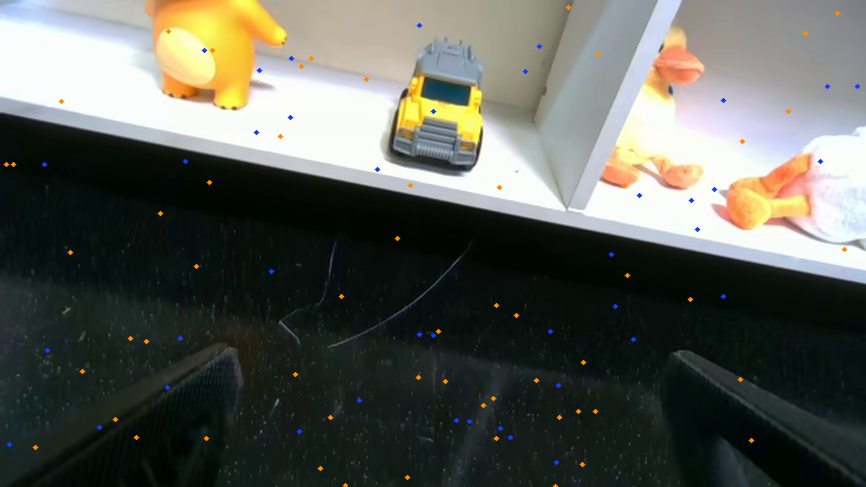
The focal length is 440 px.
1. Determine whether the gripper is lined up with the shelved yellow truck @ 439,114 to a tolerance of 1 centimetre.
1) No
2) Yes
1) No
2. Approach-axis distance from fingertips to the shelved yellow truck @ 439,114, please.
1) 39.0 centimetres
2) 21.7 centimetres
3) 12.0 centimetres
2) 21.7 centimetres
